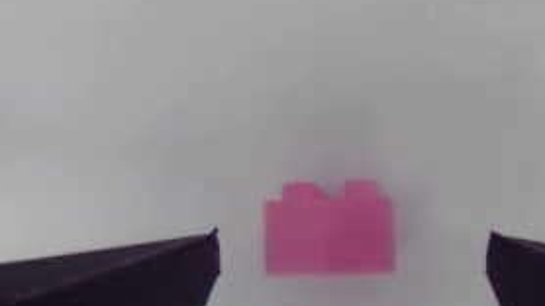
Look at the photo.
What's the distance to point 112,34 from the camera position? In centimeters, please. 16.7
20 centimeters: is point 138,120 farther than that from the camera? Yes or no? No.
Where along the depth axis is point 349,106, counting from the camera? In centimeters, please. 14.1
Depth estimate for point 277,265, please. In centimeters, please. 10.7
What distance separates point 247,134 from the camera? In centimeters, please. 14.7
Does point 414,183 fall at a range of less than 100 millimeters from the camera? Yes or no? No.
